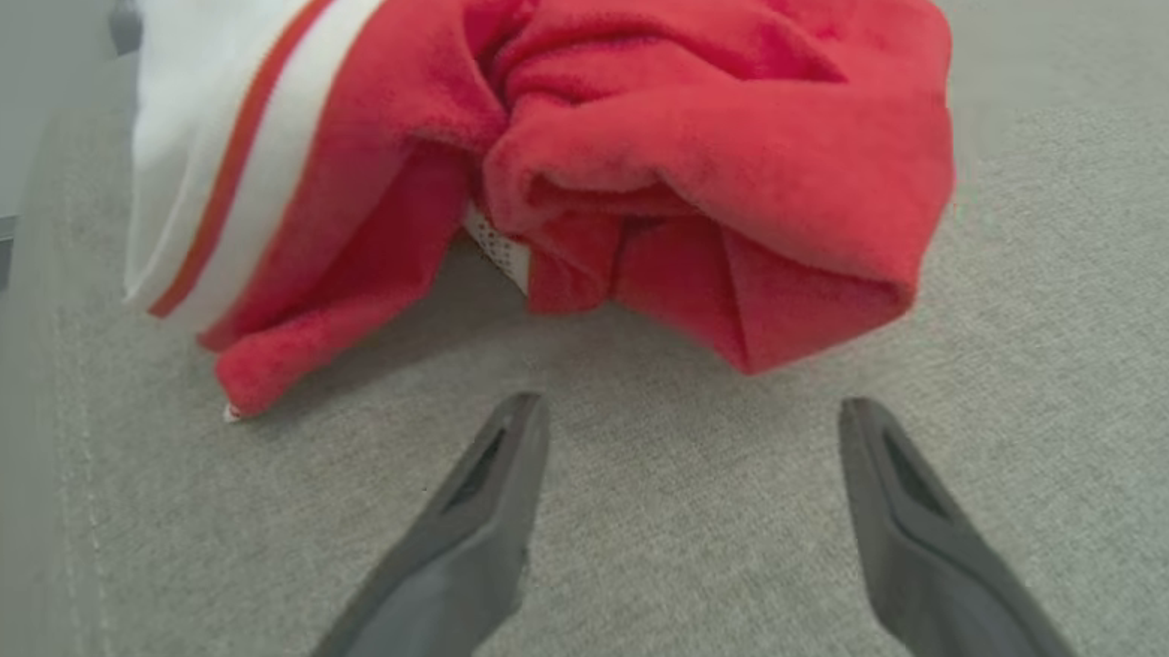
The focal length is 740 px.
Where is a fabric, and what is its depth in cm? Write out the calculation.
Location: (556, 35)
Endpoints: (136, 130), (943, 89)
Size in the image = √((943 - 136)² + (130 - 89)²) = 808 px
Actual size ≈ 13.1 cm
Distance from the camera = focal length × actual size / size in the image = 740 × 13.1 / 808 = 12.0 cm
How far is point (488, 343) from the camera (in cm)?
17.1
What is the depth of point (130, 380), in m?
0.169
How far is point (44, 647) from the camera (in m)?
0.147
